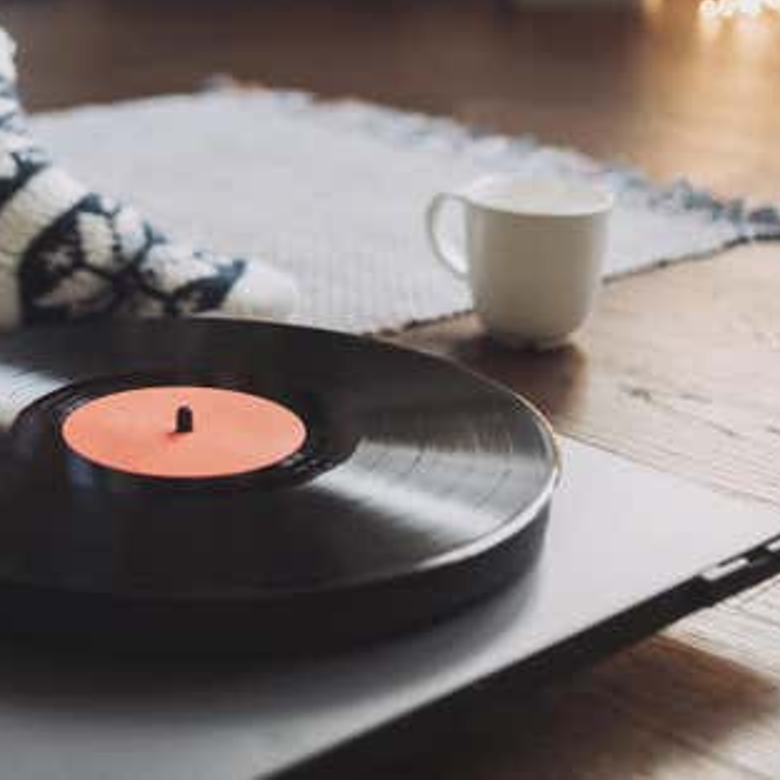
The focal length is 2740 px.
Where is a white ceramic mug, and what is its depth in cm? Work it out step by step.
Position in the image: (526, 253)
Endpoints: (478, 178), (576, 328)
Size in the image = sqrt((576 - 478)^2 + (328 - 178)^2) = 179 px
Real size: about 9.9 cm
Depth = focal length * real size / size in the image = 2740 * 9.9 / 179 = 151.5 cm
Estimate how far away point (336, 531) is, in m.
1.074
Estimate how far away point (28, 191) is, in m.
1.530
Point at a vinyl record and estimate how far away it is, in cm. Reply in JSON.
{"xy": [206, 486], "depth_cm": 109.8}
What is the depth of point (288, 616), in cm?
103.9
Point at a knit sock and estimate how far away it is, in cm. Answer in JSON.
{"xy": [18, 203], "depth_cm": 153.0}
